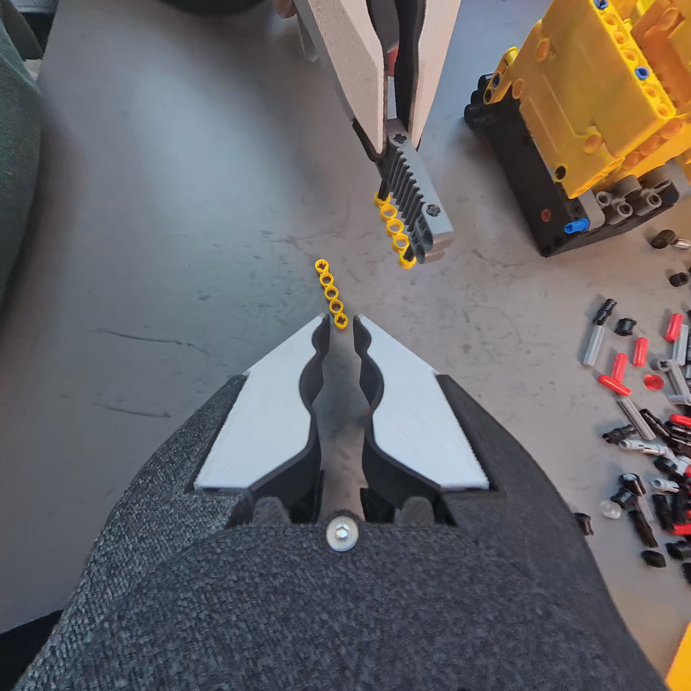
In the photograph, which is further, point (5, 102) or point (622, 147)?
point (5, 102)

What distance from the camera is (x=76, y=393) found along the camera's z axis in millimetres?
145

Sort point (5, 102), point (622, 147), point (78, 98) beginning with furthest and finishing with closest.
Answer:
point (78, 98)
point (5, 102)
point (622, 147)

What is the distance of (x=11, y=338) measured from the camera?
0.147 meters

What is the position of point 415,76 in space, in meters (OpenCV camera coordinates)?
(0.023, -0.089, 0.096)

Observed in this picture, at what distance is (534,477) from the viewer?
0.065 meters

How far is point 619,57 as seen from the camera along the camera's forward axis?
4.05 inches

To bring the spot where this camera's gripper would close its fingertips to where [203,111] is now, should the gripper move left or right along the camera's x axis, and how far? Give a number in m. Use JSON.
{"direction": "left", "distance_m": 0.085}

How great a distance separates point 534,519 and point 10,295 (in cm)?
23.8

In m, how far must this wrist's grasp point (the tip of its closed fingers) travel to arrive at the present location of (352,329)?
0.008

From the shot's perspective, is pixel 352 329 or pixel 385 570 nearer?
pixel 385 570

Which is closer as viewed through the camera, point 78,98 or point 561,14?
point 561,14

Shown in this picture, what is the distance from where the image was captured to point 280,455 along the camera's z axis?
0.228 feet

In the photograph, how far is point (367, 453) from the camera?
76mm

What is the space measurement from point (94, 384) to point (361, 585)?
164 mm

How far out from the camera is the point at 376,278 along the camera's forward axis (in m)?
0.162

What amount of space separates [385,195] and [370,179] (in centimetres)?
5.3

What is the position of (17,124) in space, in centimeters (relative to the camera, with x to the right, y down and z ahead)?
(-15.8, -10.7, 14.0)

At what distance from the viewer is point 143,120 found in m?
0.170

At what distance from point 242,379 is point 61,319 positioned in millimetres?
130

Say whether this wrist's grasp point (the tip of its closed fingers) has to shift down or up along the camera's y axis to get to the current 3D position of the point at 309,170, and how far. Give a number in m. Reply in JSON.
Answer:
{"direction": "up", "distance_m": 0.089}

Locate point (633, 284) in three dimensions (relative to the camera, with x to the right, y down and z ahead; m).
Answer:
(0.168, -0.035, 0.168)

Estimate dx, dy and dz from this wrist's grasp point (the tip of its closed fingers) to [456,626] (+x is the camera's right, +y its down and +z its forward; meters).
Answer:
(0.016, 0.055, -0.111)

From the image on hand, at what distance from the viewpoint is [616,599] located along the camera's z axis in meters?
0.141

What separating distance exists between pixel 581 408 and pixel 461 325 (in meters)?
0.077

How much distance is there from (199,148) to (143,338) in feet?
0.377

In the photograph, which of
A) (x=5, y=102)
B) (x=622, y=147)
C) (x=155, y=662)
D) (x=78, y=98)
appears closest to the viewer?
(x=155, y=662)
